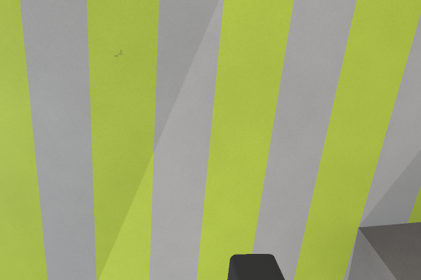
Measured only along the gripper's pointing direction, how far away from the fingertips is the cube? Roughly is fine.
57 mm
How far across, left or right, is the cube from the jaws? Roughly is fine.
110 mm right
